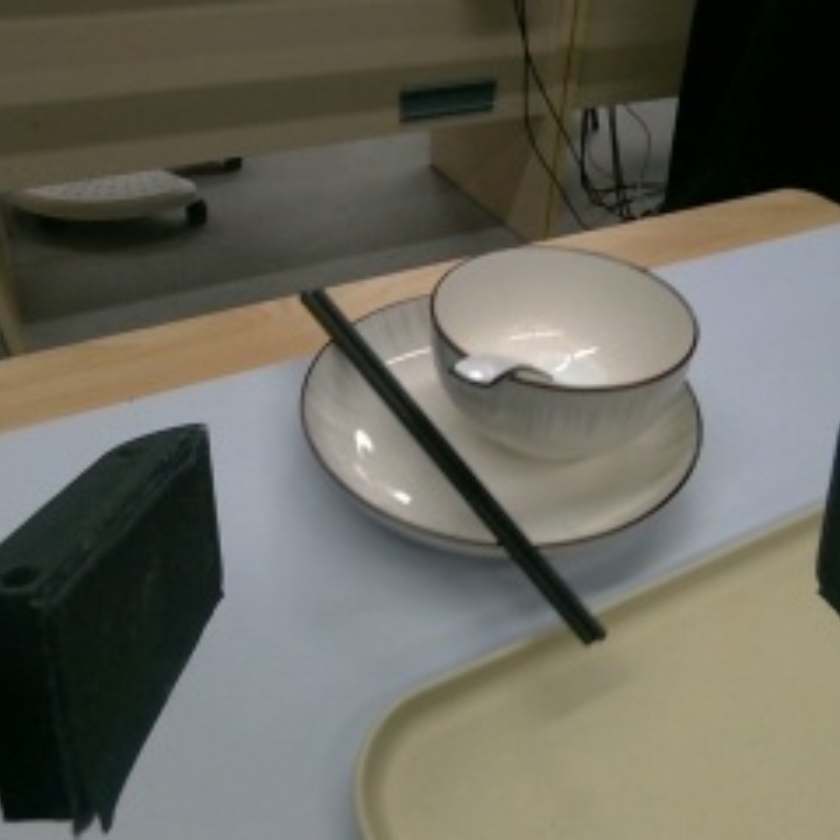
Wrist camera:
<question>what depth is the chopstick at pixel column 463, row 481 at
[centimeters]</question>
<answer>28.7 centimeters.</answer>
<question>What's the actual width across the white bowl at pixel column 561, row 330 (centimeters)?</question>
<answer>10.7 centimeters.</answer>
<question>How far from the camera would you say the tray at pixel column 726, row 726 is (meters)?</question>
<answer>0.259 meters.</answer>
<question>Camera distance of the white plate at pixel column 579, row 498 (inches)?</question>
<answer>13.0 inches.</answer>
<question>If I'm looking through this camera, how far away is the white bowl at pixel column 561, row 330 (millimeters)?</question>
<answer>371 millimeters.</answer>
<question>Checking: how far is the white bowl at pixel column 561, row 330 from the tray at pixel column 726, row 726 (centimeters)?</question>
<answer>19.0 centimeters.</answer>
